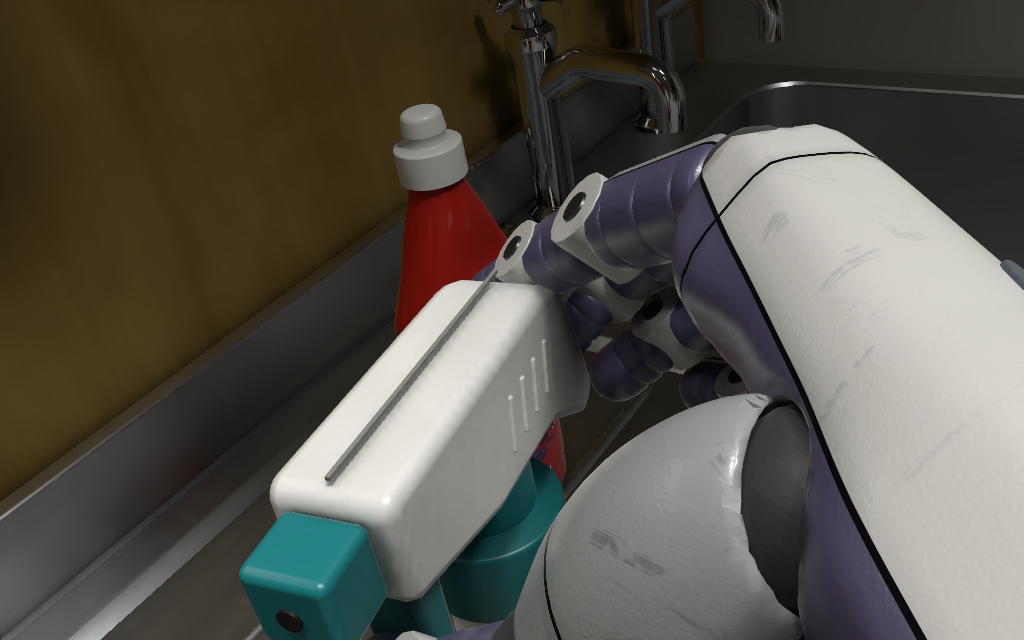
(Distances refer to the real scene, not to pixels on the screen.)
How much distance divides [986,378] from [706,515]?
0.096 ft

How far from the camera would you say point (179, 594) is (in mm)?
512

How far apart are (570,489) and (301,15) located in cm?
33.1

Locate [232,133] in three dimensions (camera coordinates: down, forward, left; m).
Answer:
(-0.110, 0.572, 0.165)

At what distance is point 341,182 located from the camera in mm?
652

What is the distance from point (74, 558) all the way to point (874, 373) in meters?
0.525

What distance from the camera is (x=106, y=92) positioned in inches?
19.75

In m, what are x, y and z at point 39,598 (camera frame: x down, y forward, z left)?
(0.147, 0.510, 0.250)

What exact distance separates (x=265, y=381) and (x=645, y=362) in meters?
0.436

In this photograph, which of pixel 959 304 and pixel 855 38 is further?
pixel 855 38

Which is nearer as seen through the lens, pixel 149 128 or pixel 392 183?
pixel 149 128

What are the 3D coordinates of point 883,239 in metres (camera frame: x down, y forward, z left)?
(-0.009, 0.106, -0.041)

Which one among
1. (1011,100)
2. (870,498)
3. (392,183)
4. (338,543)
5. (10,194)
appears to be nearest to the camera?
(870,498)

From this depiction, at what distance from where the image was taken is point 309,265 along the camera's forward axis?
64.4cm

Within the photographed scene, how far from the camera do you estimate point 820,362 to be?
9.7 cm

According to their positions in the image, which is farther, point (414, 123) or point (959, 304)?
point (414, 123)

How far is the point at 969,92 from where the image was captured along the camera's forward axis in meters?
0.845

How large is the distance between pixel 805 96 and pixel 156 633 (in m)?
0.739

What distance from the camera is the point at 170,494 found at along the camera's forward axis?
0.567m

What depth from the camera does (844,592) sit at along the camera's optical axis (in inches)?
3.19

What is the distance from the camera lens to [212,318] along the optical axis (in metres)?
0.587

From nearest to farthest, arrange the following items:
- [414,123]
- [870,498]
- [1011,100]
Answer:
[870,498], [414,123], [1011,100]

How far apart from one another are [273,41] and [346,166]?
10.1 cm
